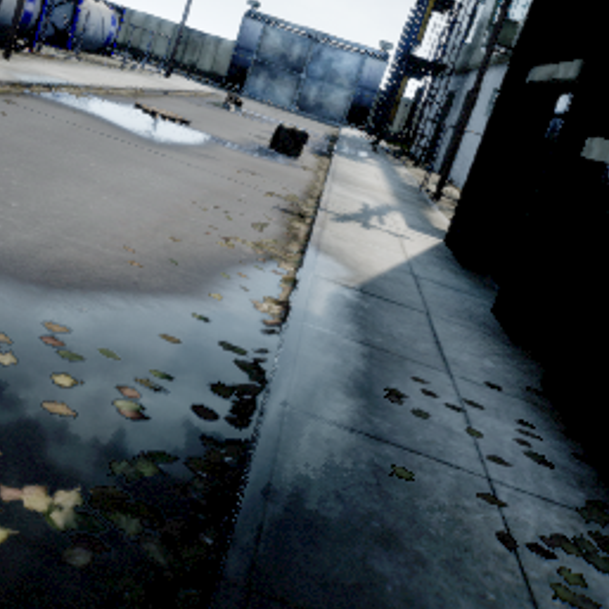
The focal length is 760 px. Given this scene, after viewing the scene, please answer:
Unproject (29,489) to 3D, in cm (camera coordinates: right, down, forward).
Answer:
(-129, 84, 363)

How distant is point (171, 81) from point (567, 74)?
3133 cm

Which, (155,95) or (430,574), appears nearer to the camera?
(430,574)

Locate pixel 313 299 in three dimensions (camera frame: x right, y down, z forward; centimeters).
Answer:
(8, -8, 760)

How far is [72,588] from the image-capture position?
3.18m

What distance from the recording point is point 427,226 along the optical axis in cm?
1576

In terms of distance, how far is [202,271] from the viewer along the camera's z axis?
26.1ft

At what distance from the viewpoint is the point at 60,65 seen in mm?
25099

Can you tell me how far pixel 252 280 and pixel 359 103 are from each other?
5098 centimetres

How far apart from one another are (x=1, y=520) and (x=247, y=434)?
5.94 ft

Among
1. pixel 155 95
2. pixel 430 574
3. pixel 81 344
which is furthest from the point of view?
pixel 155 95

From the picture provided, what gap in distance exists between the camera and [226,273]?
8.18 metres

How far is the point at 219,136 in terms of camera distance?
70.3ft

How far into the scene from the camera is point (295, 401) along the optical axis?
16.8 feet

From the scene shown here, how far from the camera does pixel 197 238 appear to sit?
923 cm

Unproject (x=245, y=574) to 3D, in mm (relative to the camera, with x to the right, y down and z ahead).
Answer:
(-256, 1087, 3323)

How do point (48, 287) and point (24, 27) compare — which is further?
point (24, 27)

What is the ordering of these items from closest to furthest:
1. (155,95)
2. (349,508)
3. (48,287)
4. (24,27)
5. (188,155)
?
(349,508) → (48,287) → (188,155) → (24,27) → (155,95)

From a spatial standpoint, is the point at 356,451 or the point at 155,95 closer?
the point at 356,451

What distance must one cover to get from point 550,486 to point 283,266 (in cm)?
465

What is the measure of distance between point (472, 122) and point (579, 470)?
25493mm

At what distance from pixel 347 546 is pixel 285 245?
7.00 meters

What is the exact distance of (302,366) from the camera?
578 centimetres
